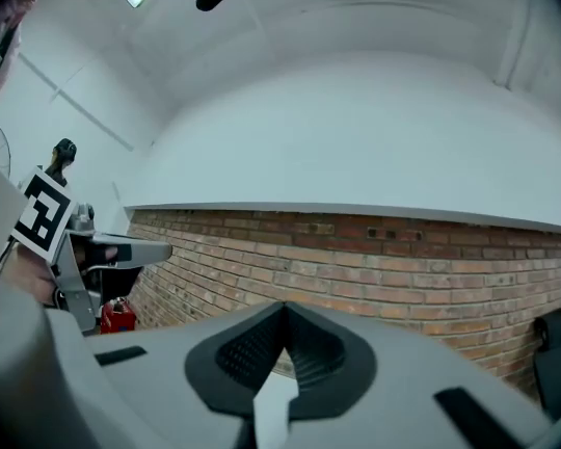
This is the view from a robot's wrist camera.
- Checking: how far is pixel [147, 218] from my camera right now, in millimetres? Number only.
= 1276
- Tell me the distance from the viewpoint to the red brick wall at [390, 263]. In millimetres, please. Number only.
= 503
